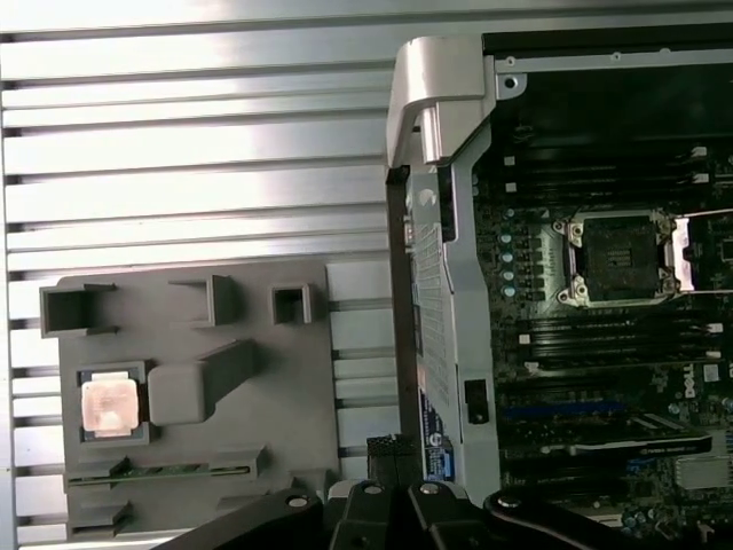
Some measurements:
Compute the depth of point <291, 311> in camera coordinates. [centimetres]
That's 35.7 centimetres.

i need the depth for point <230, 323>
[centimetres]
That's 36.6 centimetres.

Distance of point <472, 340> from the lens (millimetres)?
Roughly 203 millimetres from the viewpoint.

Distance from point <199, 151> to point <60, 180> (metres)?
About 0.120 metres apart.

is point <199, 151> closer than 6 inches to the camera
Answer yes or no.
No.

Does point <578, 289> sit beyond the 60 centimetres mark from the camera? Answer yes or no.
No.

